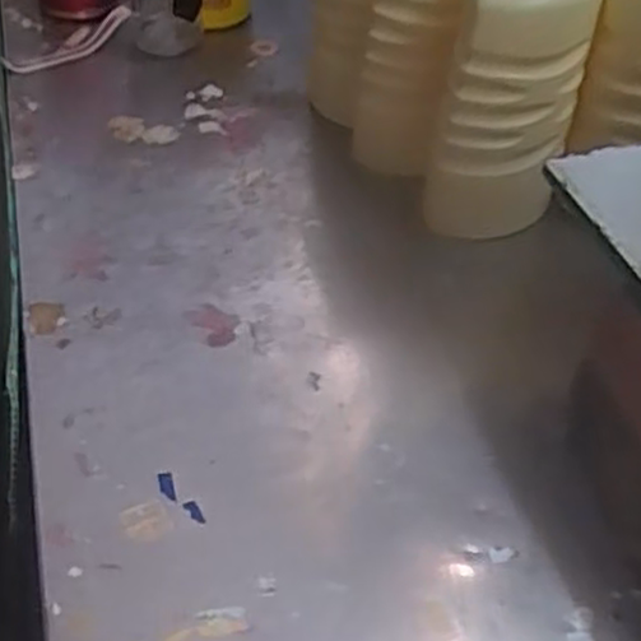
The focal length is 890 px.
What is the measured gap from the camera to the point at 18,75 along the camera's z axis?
0.759 metres

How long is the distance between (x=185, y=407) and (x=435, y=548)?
0.159 m

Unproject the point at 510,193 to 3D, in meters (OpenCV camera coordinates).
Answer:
(0.126, -0.087, 0.632)

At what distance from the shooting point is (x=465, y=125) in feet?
1.963

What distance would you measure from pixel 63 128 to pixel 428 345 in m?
0.363

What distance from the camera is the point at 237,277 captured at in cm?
61.0

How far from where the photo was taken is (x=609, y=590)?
46.0cm

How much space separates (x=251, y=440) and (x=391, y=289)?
16.3 centimetres

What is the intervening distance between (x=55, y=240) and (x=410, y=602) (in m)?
0.346

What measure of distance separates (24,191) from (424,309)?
0.308 m

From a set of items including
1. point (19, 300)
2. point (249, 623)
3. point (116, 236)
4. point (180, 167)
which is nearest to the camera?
point (249, 623)

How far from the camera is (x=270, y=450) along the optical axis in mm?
501

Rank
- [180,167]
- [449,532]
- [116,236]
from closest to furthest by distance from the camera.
[449,532] → [116,236] → [180,167]

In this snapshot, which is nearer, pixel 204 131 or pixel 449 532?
pixel 449 532

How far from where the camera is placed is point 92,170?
2.247 feet

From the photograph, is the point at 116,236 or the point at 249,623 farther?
the point at 116,236

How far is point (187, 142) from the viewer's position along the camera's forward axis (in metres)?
0.725

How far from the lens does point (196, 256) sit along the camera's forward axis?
0.624m

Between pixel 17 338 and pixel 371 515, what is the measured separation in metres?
0.237

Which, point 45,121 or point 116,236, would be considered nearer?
point 116,236

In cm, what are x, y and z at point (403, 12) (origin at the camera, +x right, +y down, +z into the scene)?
(5.5, -21.0, 61.7)

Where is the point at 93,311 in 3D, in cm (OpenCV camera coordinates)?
(-14.7, -0.6, 56.5)

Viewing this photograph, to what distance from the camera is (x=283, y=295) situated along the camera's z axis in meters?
0.599
